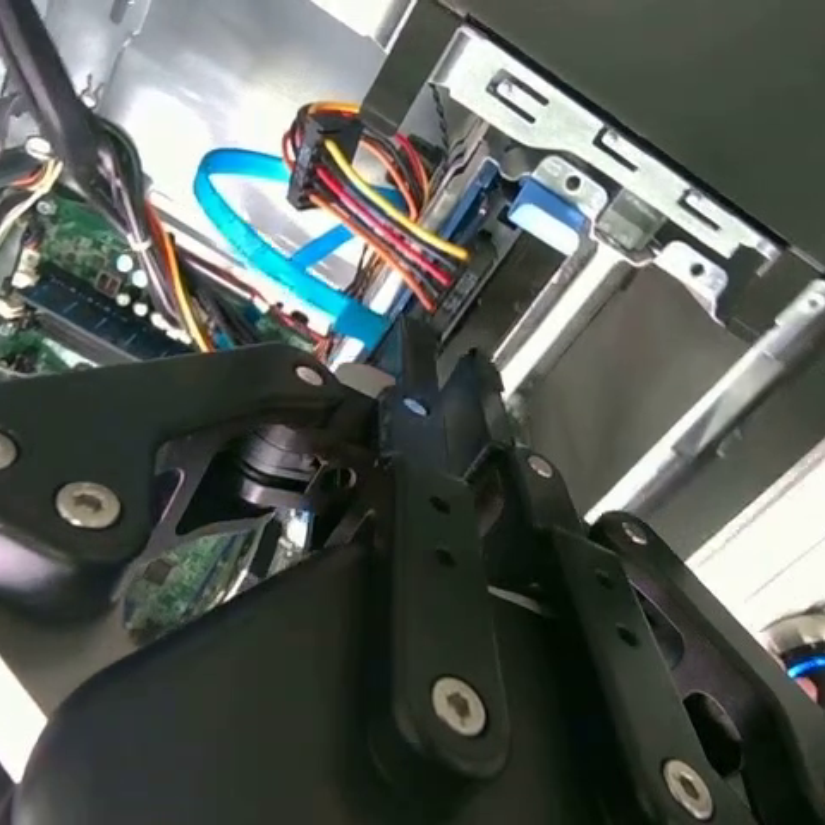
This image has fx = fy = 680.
**Question:** Should the operator aim the camera further left or right to frame the blue carrier in the middle?
A) right
B) left
**Answer:** A

**Question:** If a strip of tape covers one side edge of the picture far enough to hide the power plug but not the blue carrier, which edge is it on: right or left?
A) left
B) right
**Answer:** A

